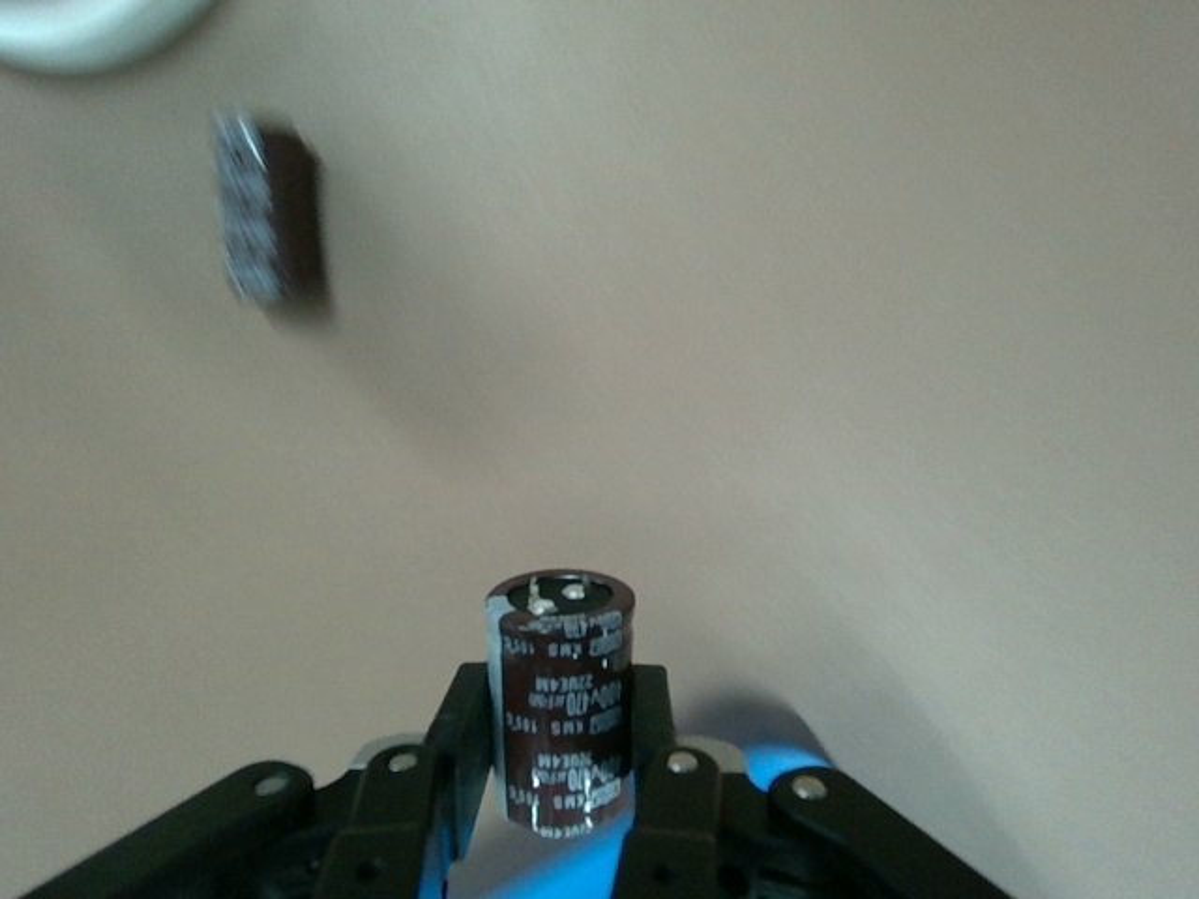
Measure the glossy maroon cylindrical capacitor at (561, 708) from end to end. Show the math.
Actual span ≈ 5.2 cm
Edges: (561, 570), (561, 838)
Apparent span = 838 - 570 = 268 px
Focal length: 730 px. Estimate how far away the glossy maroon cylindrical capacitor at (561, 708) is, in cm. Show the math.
Distance from the camera = focal length · actual span / apparent span = 730 · 5.2 / 268 = 14.2 cm
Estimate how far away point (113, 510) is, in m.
0.308
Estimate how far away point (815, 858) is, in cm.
10.1
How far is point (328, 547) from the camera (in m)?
0.308
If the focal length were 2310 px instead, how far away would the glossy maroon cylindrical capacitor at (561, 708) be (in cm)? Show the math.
Distance from the camera = focal length · actual span / apparent span = 2310 · 5.2 / 268 = 44.8 cm
